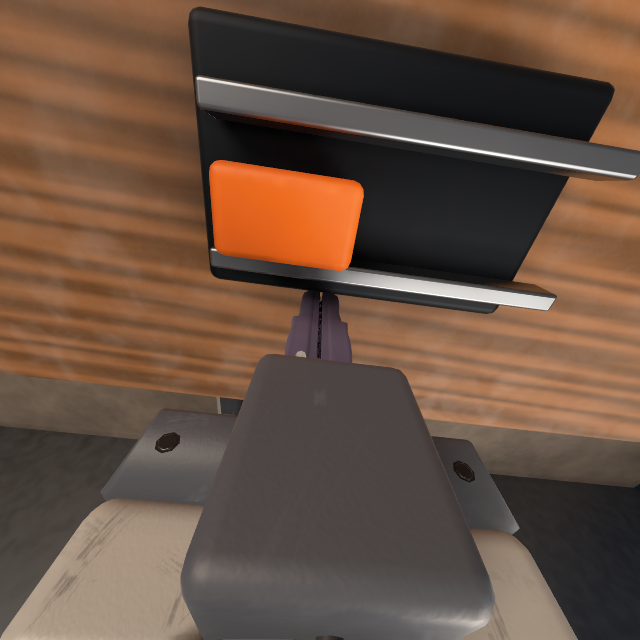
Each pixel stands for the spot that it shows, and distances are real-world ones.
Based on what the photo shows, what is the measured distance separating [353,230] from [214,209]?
0.046 m

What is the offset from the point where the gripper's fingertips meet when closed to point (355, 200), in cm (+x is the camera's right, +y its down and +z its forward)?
(1.2, -2.6, -9.1)

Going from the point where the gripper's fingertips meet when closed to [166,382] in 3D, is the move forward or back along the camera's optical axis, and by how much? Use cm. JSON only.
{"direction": "forward", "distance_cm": 7.8}

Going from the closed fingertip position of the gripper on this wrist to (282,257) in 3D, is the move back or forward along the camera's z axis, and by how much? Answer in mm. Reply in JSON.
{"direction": "back", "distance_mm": 81}

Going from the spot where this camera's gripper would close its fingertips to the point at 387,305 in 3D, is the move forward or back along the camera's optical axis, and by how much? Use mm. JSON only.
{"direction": "forward", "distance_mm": 32}

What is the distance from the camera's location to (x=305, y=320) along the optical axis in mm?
126

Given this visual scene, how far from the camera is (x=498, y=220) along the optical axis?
126 mm

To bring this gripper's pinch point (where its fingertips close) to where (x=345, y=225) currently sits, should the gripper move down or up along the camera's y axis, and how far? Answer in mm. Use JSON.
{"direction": "up", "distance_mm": 20}

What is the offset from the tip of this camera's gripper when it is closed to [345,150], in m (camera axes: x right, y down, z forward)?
(0.012, -0.066, -0.056)

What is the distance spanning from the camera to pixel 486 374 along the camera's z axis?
0.234 meters

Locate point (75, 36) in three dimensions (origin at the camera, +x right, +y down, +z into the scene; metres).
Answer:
(-0.128, -0.148, 0.127)

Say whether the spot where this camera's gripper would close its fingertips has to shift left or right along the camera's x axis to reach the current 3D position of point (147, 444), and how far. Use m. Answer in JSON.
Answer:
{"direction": "left", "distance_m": 0.037}

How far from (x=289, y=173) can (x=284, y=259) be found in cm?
2.7

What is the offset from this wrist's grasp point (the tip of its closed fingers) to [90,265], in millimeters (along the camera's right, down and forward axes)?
(-177, -30, 19)

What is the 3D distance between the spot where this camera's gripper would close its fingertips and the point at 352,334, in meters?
0.059

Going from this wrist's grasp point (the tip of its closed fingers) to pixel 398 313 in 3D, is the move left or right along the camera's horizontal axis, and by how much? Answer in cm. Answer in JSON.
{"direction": "right", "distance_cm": 6.6}

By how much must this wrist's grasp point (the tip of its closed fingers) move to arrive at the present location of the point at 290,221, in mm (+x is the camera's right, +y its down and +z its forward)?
(-10, -21, -88)

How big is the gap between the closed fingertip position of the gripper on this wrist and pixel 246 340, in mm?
89

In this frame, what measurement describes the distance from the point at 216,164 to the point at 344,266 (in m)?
0.051

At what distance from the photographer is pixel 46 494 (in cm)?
124.7
